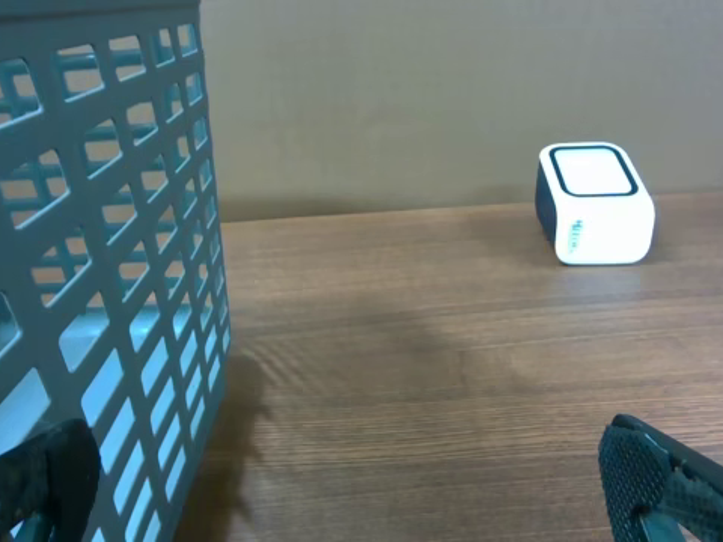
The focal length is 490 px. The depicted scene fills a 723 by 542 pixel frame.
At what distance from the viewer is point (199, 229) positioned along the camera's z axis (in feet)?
0.99

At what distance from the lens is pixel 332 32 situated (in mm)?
526

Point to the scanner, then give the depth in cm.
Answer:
(597,204), 45.9 cm

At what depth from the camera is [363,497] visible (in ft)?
0.91

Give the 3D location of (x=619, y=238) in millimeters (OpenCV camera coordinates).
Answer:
(244, -31, 464)

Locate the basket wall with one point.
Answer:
[67, 226]

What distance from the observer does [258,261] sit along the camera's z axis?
531mm

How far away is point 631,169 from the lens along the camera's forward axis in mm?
492

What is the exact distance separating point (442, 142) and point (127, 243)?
46.8 cm

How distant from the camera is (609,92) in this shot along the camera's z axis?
0.56 metres

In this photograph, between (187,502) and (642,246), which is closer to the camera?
(187,502)

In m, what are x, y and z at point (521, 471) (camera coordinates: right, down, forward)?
(0.094, 0.118, 0.286)

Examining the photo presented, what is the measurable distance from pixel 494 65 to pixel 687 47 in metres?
0.21

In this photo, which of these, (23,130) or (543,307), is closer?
(23,130)

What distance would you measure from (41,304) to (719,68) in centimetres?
68.8

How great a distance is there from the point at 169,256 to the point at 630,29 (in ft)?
1.80

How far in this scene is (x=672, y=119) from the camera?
581 mm

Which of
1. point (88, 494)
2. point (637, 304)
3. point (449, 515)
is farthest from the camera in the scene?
point (637, 304)

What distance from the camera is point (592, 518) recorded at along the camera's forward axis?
25.9cm
